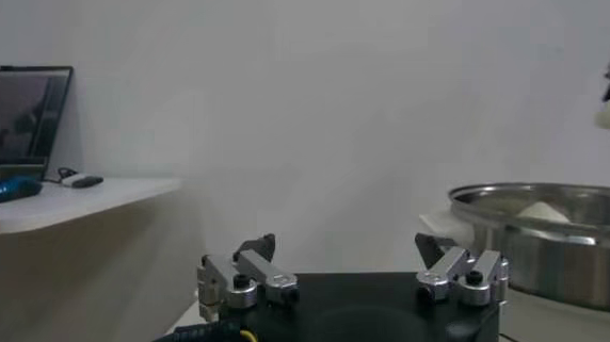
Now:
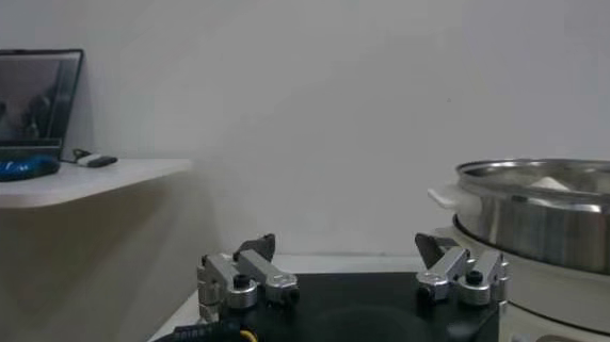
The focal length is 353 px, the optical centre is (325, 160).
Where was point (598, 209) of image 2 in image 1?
[593, 242]
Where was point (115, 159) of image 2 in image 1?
[101, 179]
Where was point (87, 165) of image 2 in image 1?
[72, 186]
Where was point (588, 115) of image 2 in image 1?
[579, 138]
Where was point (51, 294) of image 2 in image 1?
[30, 318]
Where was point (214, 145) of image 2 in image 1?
[204, 164]
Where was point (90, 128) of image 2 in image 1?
[77, 146]
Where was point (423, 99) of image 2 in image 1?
[416, 120]
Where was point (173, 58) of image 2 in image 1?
[164, 76]
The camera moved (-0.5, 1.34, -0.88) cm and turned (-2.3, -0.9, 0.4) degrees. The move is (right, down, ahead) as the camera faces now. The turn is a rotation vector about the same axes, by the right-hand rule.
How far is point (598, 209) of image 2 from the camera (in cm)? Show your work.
Same point in image 1: (593, 242)
Lens distortion: small
With the camera's turn undone = (593, 242) rotated by (2.3, 0.9, -0.4) degrees = (600, 226)
Parallax in y = 226 - 209 = 17 px
Pixels from centre = 226 - 160 = 66 px
Depth = (focal length · move down - pixels from centre · move ahead) / parallax = (353 · 1.34 - 66 · (-0.88)) / 17 = (473.02 - (-58.08)) / 17 = 531.1 / 17 = 31.2 cm
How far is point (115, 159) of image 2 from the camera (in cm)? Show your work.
Same point in image 1: (101, 179)
Lens distortion: small
With the camera's turn undone = (101, 179) rotated by (2.3, 0.9, -0.4) degrees = (109, 166)
Parallax in y = 166 - 159 = 7 px, too small to triangulate
Depth ≈ 62.1 cm
